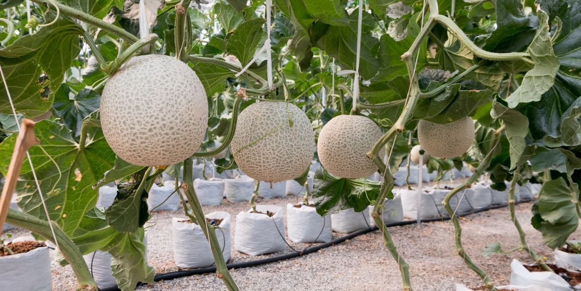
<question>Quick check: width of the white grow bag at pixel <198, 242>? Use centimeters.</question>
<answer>Around 23.6 centimeters, I'd say.</answer>
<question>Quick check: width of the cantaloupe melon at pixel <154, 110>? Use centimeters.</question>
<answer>Around 14.4 centimeters, I'd say.</answer>
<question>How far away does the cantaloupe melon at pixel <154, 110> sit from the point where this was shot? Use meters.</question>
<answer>Depth: 0.692 meters.</answer>
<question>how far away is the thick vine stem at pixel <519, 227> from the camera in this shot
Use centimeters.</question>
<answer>Around 183.2 centimeters.</answer>
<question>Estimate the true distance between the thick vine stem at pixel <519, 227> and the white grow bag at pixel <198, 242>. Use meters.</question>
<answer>Just about 1.193 meters.</answer>
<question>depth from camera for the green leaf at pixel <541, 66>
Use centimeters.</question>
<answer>I'd estimate 78.6 centimeters.</answer>
